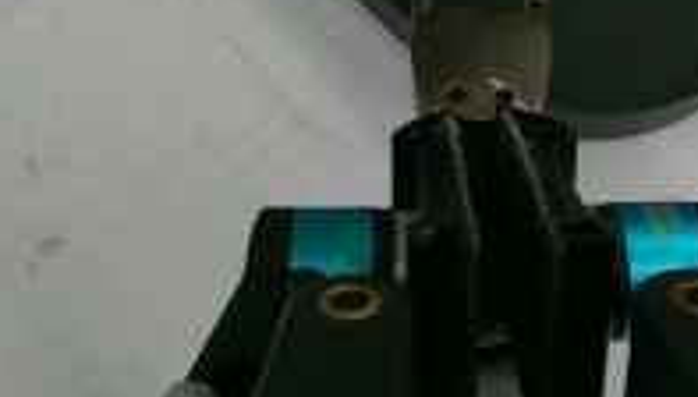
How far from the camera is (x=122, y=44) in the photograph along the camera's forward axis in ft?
1.005

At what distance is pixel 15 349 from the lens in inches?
11.02

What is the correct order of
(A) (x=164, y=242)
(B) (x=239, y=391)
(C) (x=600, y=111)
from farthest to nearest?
(A) (x=164, y=242) > (C) (x=600, y=111) > (B) (x=239, y=391)

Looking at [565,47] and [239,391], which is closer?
[239,391]

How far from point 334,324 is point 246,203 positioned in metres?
0.217

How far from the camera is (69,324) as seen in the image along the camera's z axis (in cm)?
28.0

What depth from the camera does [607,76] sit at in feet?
0.920

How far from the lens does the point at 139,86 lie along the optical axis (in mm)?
301

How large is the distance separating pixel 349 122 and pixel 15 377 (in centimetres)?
14.6

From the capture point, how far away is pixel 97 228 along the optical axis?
11.33 inches

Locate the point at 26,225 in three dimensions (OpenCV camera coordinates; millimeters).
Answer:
(-118, 9, 291)

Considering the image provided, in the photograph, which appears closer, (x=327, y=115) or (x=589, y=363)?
(x=589, y=363)

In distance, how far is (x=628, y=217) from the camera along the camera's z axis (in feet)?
0.282

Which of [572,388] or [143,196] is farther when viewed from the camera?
[143,196]

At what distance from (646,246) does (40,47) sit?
0.927ft

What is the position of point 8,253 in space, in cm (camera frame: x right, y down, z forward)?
(-12.3, 2.0, 28.9)

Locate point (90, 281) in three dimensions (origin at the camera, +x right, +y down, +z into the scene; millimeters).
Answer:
(-92, 29, 283)

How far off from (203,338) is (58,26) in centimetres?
14.0

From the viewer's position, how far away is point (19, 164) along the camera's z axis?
298 mm

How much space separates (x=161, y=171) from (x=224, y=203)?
2.8 cm

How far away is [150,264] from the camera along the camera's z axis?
0.282 m

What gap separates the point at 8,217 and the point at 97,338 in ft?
0.191

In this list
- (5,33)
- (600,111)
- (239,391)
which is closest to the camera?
(239,391)
